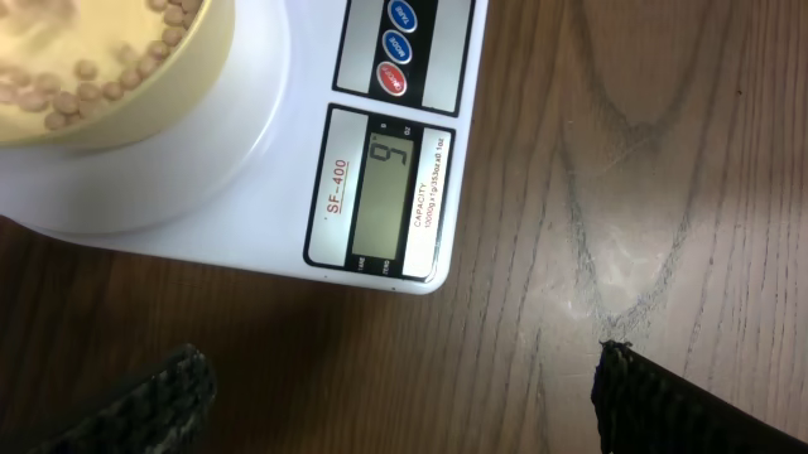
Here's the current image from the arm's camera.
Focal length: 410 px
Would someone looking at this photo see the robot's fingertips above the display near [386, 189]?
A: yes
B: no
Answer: B: no
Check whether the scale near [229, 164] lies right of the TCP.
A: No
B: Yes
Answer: A: No
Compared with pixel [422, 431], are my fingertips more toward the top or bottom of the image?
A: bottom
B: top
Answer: B: top
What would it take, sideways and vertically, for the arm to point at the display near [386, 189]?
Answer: Left 0.8 cm, up 1.0 cm
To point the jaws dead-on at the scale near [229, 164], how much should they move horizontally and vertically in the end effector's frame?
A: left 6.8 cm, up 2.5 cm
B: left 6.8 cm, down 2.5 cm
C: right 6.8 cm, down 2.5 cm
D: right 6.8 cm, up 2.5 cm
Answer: A: left 6.8 cm, up 2.5 cm
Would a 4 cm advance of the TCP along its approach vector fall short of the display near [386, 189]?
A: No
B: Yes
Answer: B: Yes
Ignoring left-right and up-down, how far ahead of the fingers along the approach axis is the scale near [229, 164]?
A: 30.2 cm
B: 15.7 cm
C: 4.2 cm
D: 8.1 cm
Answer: D: 8.1 cm
